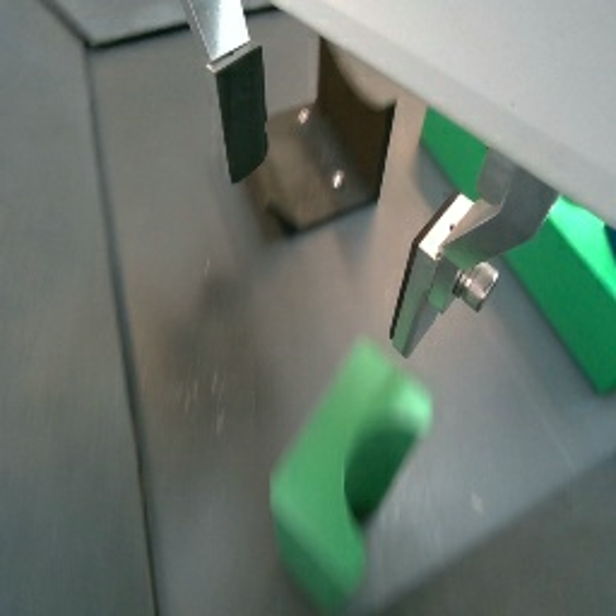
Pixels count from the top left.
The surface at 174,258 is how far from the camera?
About 11.9 in.
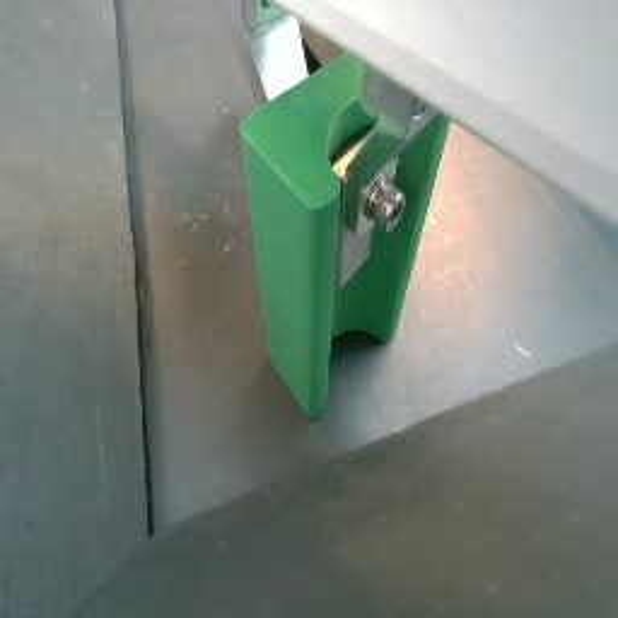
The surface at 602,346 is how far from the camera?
About 7.5 in.
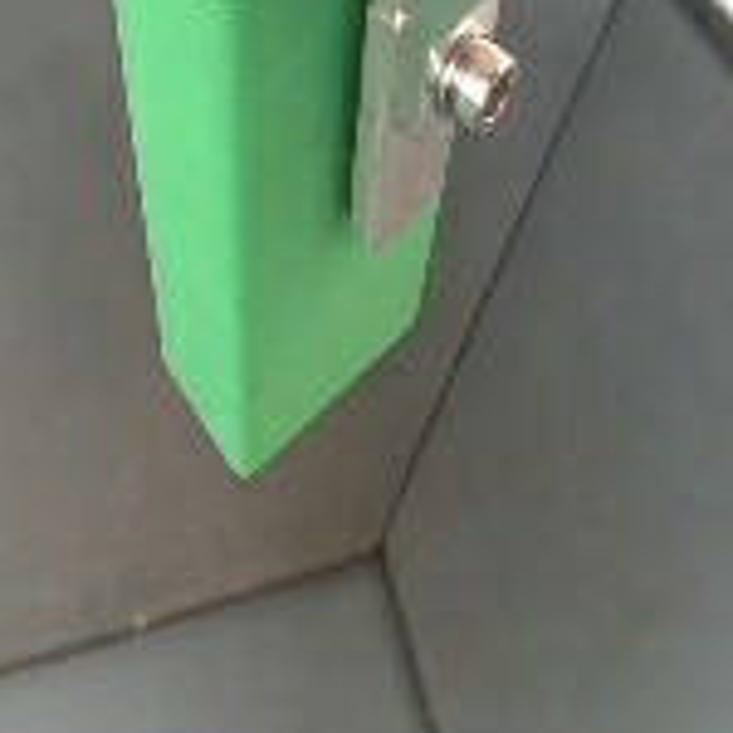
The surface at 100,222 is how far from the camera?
About 10.9 in.
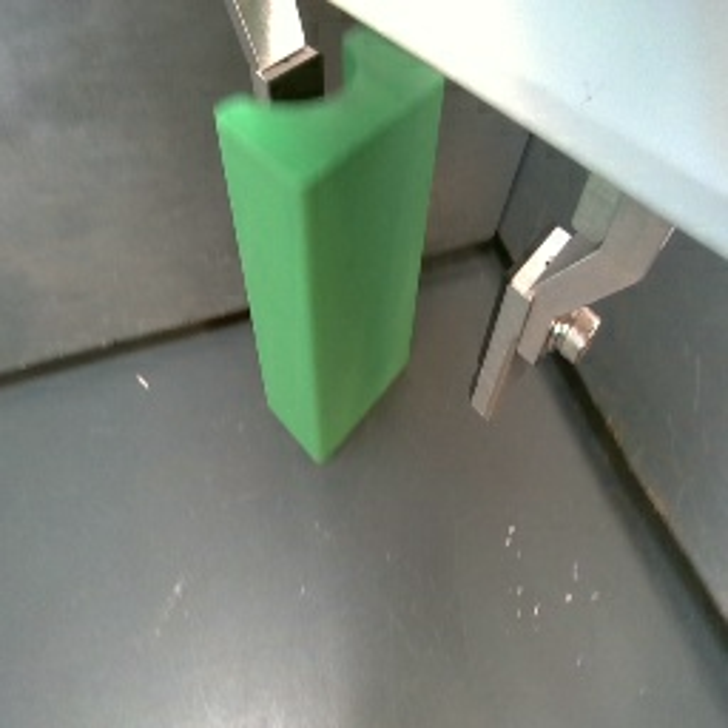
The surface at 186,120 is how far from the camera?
About 7.6 in.
